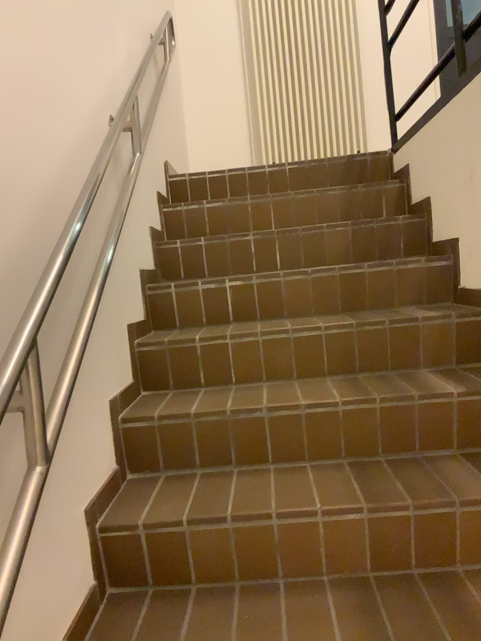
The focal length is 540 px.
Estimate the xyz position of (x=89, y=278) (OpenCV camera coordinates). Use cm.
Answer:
(-38, -11, 137)

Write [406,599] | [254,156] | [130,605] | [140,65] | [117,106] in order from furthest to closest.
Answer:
1. [254,156]
2. [140,65]
3. [117,106]
4. [130,605]
5. [406,599]

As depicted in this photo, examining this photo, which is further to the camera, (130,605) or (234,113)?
(234,113)

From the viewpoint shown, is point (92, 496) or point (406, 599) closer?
point (406, 599)

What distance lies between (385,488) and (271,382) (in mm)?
551

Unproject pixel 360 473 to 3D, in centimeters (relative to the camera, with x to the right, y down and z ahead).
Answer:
(31, 40, 142)

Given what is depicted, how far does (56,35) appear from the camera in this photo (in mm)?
1330

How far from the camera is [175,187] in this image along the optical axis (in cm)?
288

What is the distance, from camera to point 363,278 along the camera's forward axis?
2.05 meters

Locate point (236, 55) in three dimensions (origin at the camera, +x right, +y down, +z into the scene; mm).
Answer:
(-30, -1952, 3955)

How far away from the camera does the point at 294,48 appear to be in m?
3.81

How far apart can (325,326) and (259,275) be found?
0.44 meters

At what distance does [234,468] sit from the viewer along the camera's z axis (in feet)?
5.04

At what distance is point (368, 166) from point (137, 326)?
62.9 inches

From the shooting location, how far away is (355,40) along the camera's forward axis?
12.2 ft

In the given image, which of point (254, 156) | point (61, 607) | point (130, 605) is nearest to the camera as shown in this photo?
point (61, 607)

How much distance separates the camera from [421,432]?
5.00 feet

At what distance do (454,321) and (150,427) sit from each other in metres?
1.03

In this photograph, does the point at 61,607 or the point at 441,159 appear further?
the point at 441,159

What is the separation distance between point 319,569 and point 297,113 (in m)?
3.32

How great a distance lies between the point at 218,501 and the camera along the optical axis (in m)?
1.33

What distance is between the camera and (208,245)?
2.36m

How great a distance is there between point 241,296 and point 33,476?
1.34m
